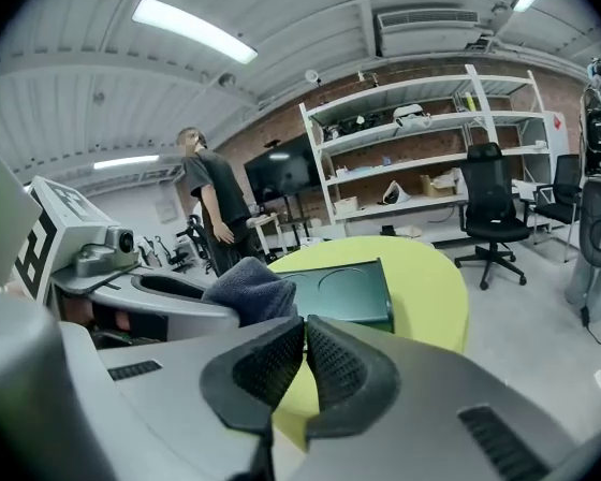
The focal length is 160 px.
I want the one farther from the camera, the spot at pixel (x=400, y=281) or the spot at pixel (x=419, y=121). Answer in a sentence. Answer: I think the spot at pixel (x=419, y=121).
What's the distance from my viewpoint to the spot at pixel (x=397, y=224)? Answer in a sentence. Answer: The spot at pixel (x=397, y=224) sits about 2.25 m away.
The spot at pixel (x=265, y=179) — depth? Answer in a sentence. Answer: It's 2.42 m away.
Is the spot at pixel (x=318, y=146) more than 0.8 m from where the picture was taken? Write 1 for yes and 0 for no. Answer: 1
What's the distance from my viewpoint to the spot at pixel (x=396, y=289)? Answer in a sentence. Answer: The depth is 0.31 m.
